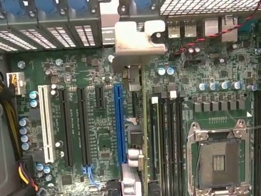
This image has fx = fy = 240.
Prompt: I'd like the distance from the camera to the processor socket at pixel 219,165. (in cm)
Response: 28.9 cm.

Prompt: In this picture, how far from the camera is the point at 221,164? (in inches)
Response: 11.4 in.

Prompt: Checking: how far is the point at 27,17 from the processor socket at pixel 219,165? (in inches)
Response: 10.1 in.

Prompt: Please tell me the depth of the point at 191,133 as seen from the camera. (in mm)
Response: 285 mm.

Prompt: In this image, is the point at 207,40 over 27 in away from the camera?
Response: No.

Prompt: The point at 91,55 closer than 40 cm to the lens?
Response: Yes.

